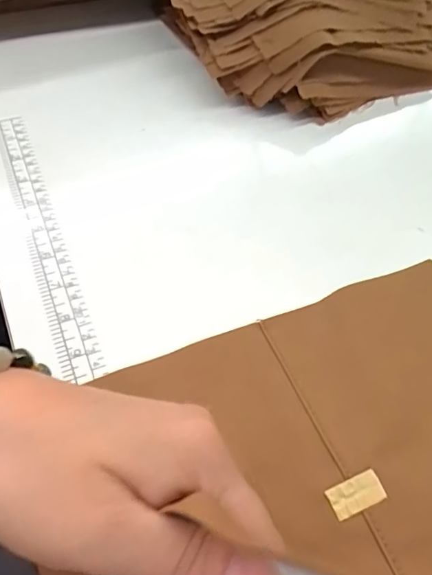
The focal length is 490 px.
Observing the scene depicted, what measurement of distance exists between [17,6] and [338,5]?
303mm

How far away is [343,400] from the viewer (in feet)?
0.87

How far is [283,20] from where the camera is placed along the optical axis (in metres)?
0.39

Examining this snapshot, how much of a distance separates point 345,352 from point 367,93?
10.16 inches

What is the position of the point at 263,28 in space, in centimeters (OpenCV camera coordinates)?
(3.9, -21.2, 39.5)

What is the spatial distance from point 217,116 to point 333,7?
0.422 feet

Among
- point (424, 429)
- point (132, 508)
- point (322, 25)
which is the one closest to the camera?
point (132, 508)

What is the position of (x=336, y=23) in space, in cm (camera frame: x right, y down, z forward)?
(9.8, -21.4, 38.9)

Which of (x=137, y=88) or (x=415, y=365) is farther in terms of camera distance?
(x=137, y=88)

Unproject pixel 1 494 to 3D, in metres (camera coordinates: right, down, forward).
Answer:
(-0.065, 0.063, 0.154)

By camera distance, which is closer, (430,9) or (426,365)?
(426,365)

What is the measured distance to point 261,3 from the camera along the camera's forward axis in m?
0.39

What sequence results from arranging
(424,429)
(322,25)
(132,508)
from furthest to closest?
1. (322,25)
2. (424,429)
3. (132,508)

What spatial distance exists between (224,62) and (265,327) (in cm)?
23.5

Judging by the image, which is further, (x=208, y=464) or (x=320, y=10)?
(x=320, y=10)

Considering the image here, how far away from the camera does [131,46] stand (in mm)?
469

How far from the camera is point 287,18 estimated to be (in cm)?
39.0

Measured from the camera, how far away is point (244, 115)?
406mm

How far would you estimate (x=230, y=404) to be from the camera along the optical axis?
0.865ft

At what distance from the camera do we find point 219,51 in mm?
399

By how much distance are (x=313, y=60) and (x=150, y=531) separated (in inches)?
14.31

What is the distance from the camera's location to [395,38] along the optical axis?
0.41 metres

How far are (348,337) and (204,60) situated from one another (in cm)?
26.3
